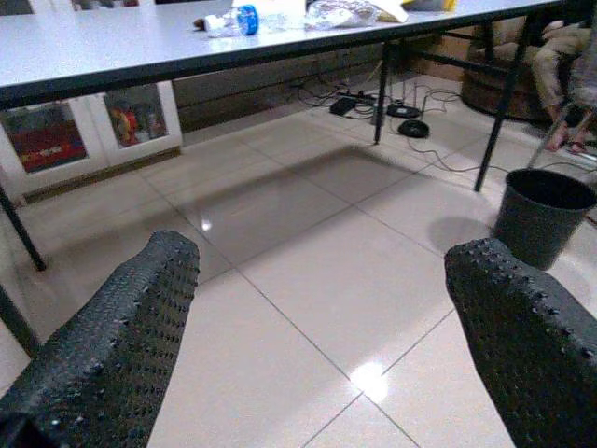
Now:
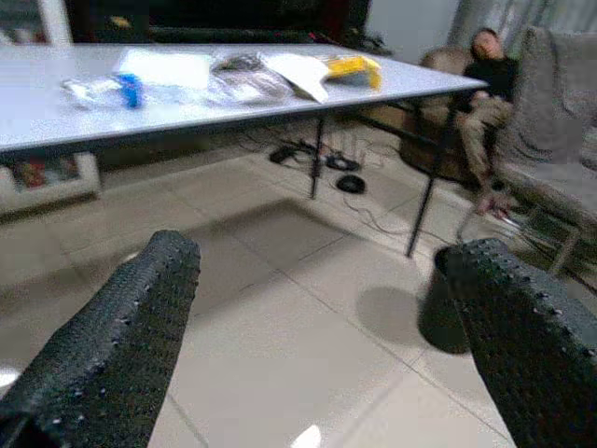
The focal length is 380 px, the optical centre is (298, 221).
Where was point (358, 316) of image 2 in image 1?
[431, 242]
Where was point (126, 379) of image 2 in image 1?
on the gripper
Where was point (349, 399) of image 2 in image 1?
[427, 306]
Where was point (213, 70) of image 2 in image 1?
[305, 0]
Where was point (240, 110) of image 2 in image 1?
[334, 31]
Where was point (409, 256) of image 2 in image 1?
[477, 190]
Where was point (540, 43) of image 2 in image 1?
out of view
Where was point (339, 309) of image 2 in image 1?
[411, 236]
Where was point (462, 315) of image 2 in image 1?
on the gripper
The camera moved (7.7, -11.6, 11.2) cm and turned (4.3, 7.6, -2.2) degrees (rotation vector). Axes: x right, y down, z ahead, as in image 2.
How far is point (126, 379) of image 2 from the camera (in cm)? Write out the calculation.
Match in image 1: it moves with the camera, so can't triangulate
Depth ≈ 6.3 cm
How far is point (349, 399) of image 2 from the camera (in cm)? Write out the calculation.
Match in image 1: (427, 306)
Lens distortion: small
With the camera's turn undone = (427, 306) rotated by (-4.3, -7.6, 2.2) degrees = (371, 337)
Parallax in y = 337 - 399 = -62 px
Pixels from centre = 337 - 221 = 116 px
Depth = (focal length × move down - pixels from centre × move ahead) / parallax = (380 × (-11.6) - 116 × 11.2) / (-62) = (-4408 - 1299.2) / (-62) = -5707.2 / (-62) = 92.1 cm
